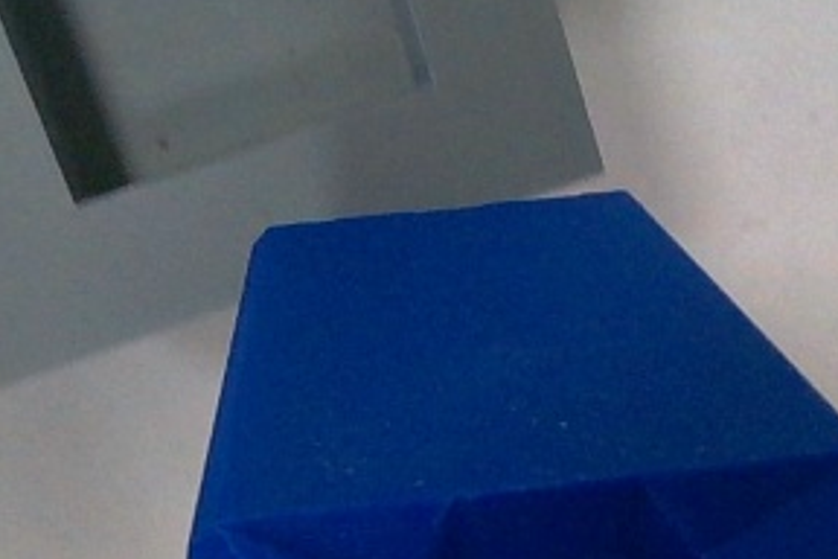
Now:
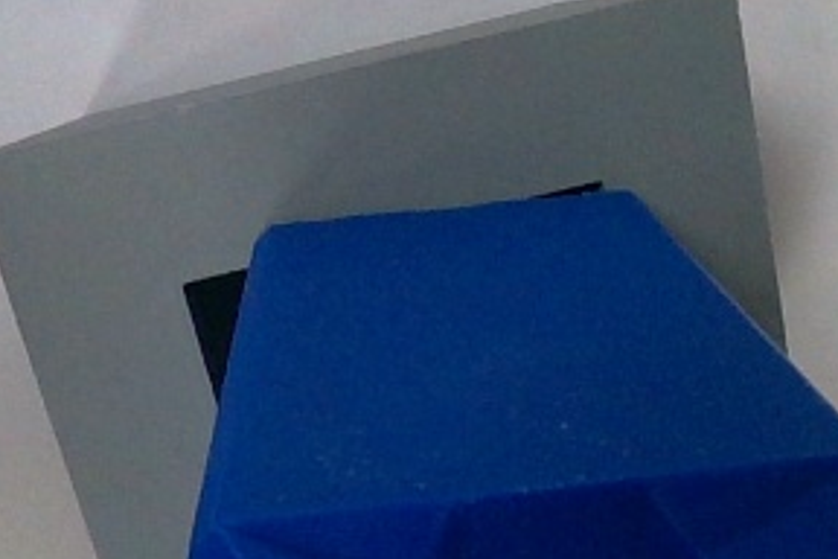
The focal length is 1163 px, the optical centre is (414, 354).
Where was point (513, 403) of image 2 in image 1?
on the gripper
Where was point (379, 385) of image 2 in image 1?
on the gripper
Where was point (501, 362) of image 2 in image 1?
on the gripper
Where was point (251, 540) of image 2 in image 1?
on the gripper
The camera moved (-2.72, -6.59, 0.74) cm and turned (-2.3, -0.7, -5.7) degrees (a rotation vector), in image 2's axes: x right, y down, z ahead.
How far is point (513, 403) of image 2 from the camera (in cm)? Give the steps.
Match in image 1: it moves with the camera, so can't triangulate
Depth by eye ≈ 8.2 cm
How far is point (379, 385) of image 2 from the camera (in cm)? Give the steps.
Match in image 1: it moves with the camera, so can't triangulate
Depth by eye ≈ 8.6 cm
